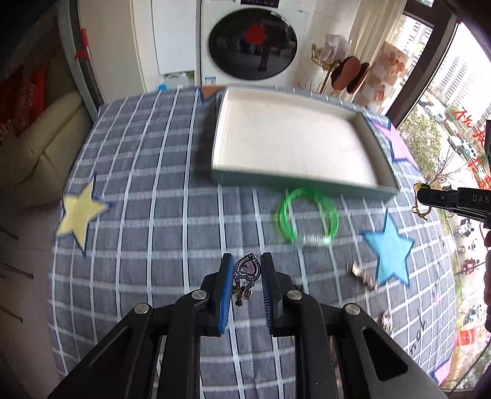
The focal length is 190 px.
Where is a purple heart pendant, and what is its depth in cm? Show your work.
Location: (247, 268)
Edge pixels: (243, 301), (250, 253)
Size in pixels = sqrt((250 - 243)**2 + (301 - 253)**2) = 49 px
True size ~ 3.3 cm
Distance from the camera = focal length * true size / size in pixels = 190 * 3.3 / 49 = 12.8 cm
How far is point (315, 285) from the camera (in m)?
0.194
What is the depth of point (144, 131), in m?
0.274
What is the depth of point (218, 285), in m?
0.082
